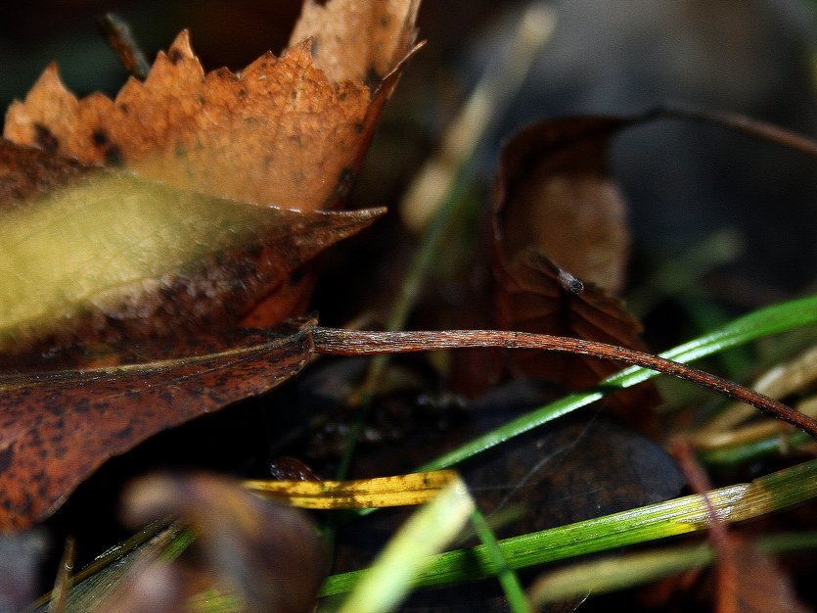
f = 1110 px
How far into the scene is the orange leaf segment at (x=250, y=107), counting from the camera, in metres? The orange leaf segment at (x=250, y=107) is at a depth of 0.102 metres.
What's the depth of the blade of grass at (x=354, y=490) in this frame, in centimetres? Looking through the camera, the blade of grass at (x=354, y=490) is about 9.8 centimetres away.
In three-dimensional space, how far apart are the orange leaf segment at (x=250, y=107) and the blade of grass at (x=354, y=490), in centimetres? A string stretched from the orange leaf segment at (x=250, y=107) to the blade of grass at (x=354, y=490) would measure 3.6 centimetres.
